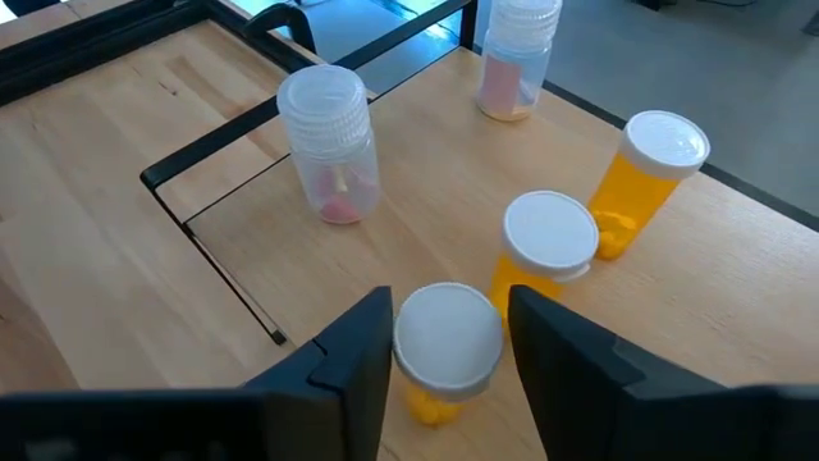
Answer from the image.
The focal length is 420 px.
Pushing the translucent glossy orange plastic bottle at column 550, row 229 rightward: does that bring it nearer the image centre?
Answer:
no
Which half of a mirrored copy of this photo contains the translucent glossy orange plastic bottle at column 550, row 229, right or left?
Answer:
left
